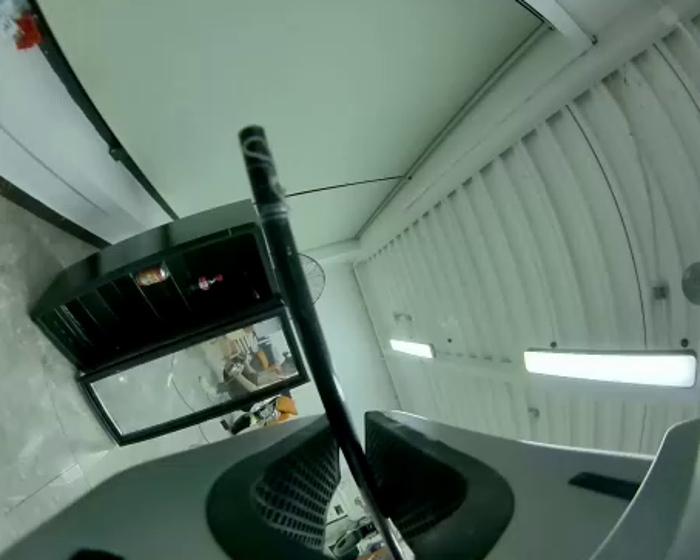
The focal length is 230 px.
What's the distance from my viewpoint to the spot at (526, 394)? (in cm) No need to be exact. 179 cm.
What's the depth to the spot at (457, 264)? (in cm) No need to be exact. 234 cm.
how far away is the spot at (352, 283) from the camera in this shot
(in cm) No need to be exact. 459 cm.
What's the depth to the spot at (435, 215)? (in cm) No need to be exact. 242 cm.
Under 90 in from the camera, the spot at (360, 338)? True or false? False.
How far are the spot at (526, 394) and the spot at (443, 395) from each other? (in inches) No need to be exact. 61 in.
